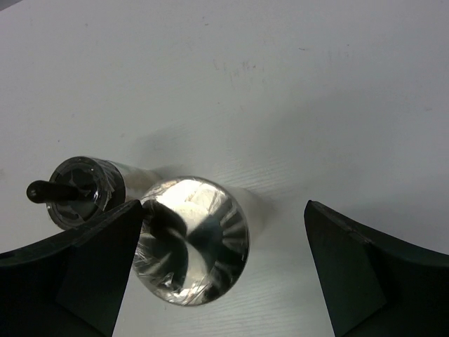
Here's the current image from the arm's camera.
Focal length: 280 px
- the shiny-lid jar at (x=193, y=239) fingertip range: 2.3 centimetres
